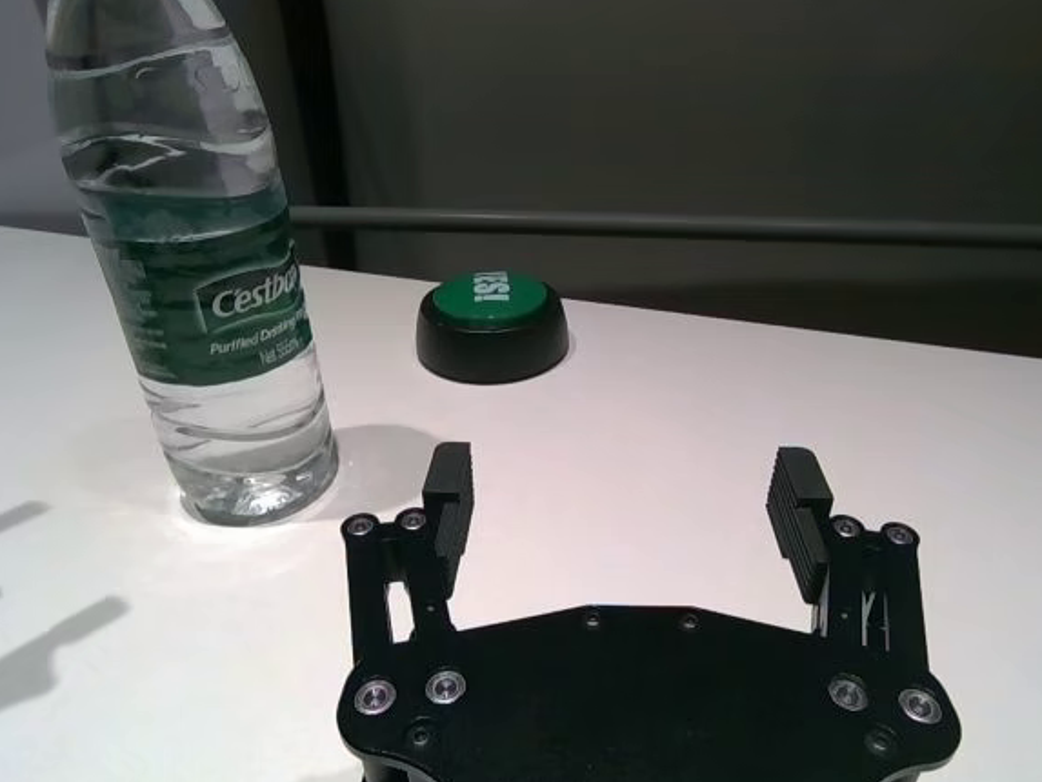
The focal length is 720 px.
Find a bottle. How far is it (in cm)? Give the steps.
Position in the image: (168, 151)
Edge pixels: (96, 251), (282, 189)
Size in pixels = sqrt((282 - 96)**2 + (251 - 189)**2) = 196 px
Physical size ~ 5.9 cm
Depth = focal length * physical size / size in pixels = 720 * 5.9 / 196 = 21.7 cm
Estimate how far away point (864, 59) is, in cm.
75.6
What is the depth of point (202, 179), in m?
0.214
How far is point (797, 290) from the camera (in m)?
0.908
